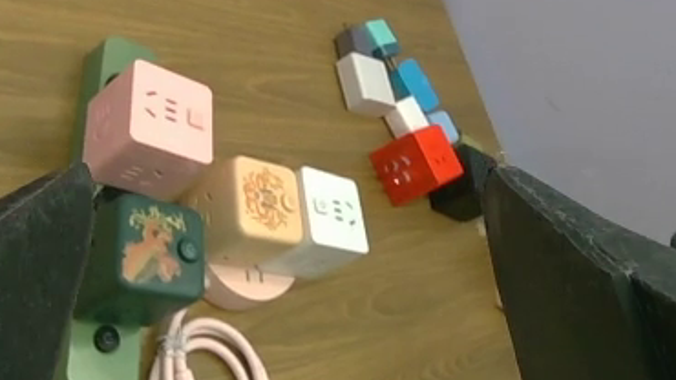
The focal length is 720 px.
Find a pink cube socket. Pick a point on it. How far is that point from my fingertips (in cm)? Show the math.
Where the fingertips would meet: at (287, 177), depth ≈ 14.9 cm
Pink cube socket: at (150, 121), depth ≈ 42.4 cm
Ahead = object depth − fingertip depth = 42.4 − 14.9 = 27.5 cm
Right of the fingertips ≈ -9.2 cm
Down from the fingertips ≈ -0.3 cm
Straight-line distance = √(ahead² + right² + down²) = √(27.5² + (-9.2)² + (-0.3)²) = 29.0 cm
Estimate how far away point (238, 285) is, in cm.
49.4
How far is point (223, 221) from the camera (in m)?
0.454
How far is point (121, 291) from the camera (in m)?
0.366
